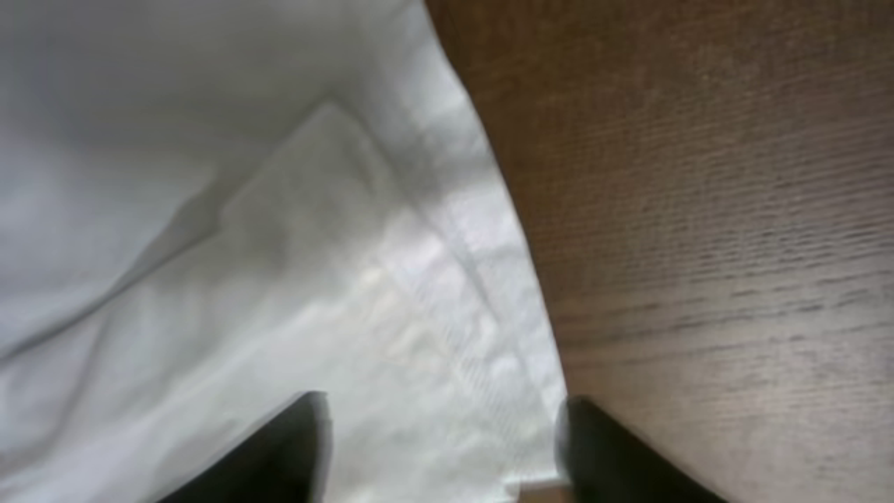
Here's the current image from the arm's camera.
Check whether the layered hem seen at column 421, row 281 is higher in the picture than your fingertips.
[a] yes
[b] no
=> a
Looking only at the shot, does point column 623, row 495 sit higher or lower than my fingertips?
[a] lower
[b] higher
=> a
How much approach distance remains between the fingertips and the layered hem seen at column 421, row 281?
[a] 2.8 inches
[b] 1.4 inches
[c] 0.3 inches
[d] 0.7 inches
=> a
